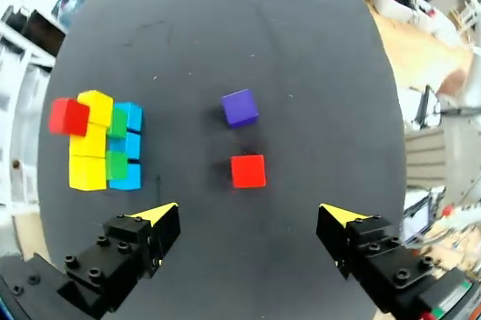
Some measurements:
### How far should the loose red cube @ (248, 172) move left/right, up/down and forward/back, in the camera's frame, to reach where the small purple cube @ (239, 107) is? Answer in centimetres. Use signs: + is right and up and forward.
[-0.9, +6.1, +1.0]

### The loose red cube @ (248, 172) narrower than 5 cm? Yes or no?
yes

